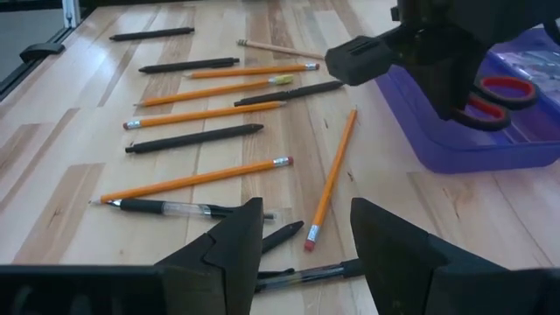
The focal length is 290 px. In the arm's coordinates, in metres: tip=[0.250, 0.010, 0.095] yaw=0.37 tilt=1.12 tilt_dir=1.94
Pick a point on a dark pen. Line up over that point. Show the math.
Dark pen: at (156, 206)
Spot straight below the gripper: (298, 302)
Error right in the image ≈ -0.116 m
Error up in the image ≈ 0.073 m
Image right, in the arm's axes = (cos(yaw), sin(yaw)) = (cos(0.37), sin(0.37)) = (0.932, 0.362)
Image up, in the arm's axes = (-sin(yaw), cos(yaw)) = (-0.362, 0.932)
Move = error right * image right + error up * image up = -0.116 * (0.932, 0.362) + 0.073 * (-0.362, 0.932) = (-0.135, 0.026) m
Target = tip + move = (0.250, 0.010) + (-0.135, 0.026) = (0.115, 0.036) m
Distance to move = sqrt((-0.135)^2 + 0.026^2) = 0.137 m
Already lined up (within 0.02 m)? 0.137 >= 0.02, so no
